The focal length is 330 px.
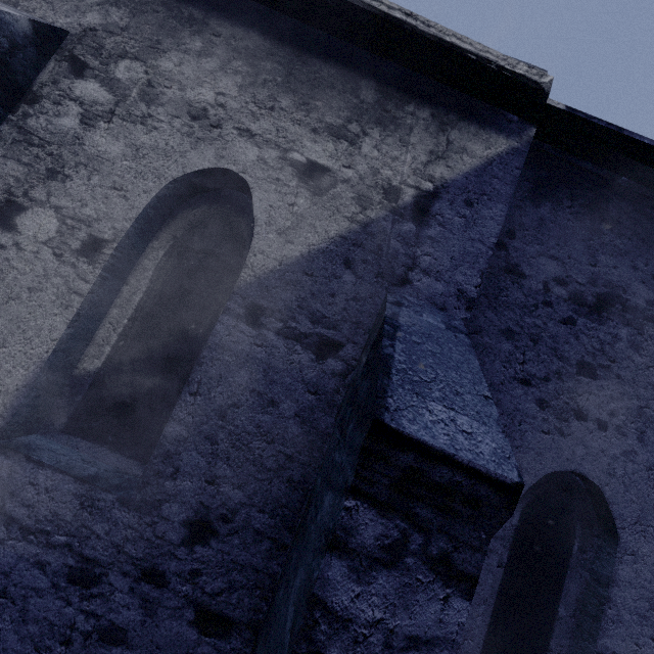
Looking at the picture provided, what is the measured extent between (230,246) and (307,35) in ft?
7.24

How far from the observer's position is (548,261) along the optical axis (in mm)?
3332

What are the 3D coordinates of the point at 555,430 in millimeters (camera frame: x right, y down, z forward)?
(2125, 965, 3043)

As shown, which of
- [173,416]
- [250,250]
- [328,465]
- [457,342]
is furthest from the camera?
[250,250]

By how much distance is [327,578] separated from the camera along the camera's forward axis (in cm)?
132

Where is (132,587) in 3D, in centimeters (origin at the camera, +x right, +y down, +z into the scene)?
(-136, 181, 228)

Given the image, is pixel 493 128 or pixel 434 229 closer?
pixel 434 229

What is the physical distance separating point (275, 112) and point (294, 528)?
3.53 meters

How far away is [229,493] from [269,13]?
14.4ft

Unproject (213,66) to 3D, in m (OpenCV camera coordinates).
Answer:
(-1.07, -2.43, 3.06)

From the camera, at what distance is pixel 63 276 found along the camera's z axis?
2625 millimetres

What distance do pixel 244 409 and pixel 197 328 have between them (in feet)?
3.04

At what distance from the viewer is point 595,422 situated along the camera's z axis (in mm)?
3080

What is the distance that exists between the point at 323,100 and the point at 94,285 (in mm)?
2613

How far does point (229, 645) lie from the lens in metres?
2.26

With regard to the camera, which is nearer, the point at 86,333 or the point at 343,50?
the point at 86,333

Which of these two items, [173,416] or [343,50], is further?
[343,50]

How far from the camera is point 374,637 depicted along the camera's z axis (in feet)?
4.27

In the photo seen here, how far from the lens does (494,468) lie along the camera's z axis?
1363 millimetres

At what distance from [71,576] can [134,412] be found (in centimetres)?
114

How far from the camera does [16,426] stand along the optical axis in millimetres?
2498

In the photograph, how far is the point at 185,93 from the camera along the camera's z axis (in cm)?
299

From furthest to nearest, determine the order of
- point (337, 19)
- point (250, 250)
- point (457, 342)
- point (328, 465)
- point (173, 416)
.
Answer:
point (337, 19)
point (250, 250)
point (173, 416)
point (457, 342)
point (328, 465)
